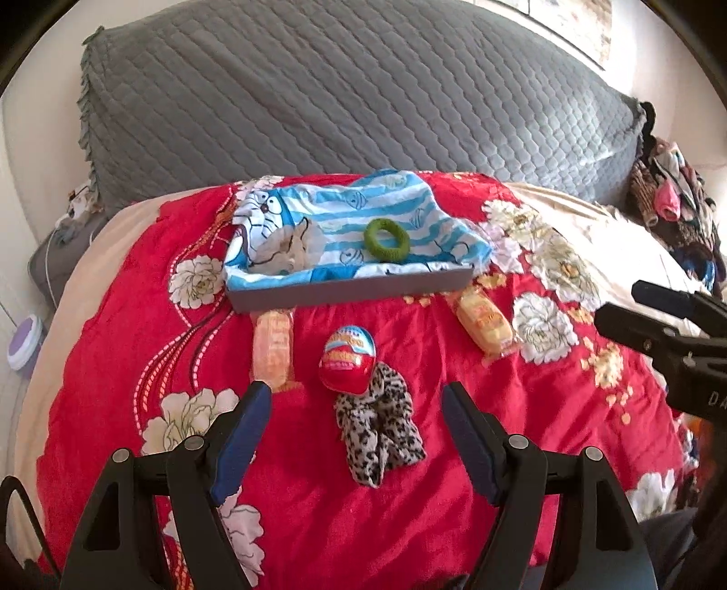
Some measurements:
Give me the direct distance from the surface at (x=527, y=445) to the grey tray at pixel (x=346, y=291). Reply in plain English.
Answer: The real-world distance between the surface at (x=527, y=445) and the grey tray at pixel (x=346, y=291) is approximately 0.267 m.
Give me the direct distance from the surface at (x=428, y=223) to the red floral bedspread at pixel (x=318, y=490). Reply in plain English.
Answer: The real-world distance between the surface at (x=428, y=223) and the red floral bedspread at pixel (x=318, y=490) is approximately 0.373 m.
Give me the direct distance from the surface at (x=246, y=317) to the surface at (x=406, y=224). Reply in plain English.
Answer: The real-world distance between the surface at (x=246, y=317) and the surface at (x=406, y=224) is approximately 0.284 m.
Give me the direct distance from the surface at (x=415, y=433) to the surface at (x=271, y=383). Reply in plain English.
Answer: The real-world distance between the surface at (x=415, y=433) and the surface at (x=271, y=383) is approximately 0.138 m.
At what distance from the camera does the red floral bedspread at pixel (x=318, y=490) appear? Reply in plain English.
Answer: The red floral bedspread at pixel (x=318, y=490) sits 0.192 m from the camera.
